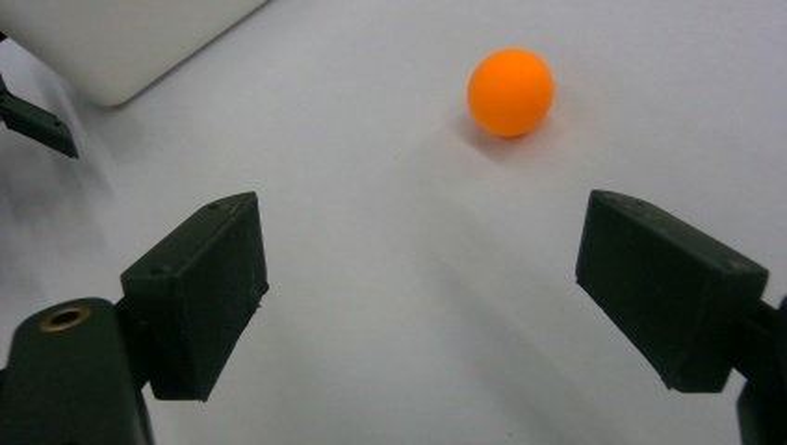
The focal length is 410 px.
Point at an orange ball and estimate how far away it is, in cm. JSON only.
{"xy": [513, 86], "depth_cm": 18.3}
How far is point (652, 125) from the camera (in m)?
0.193
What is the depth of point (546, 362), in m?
0.154
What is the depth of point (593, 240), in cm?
9.4
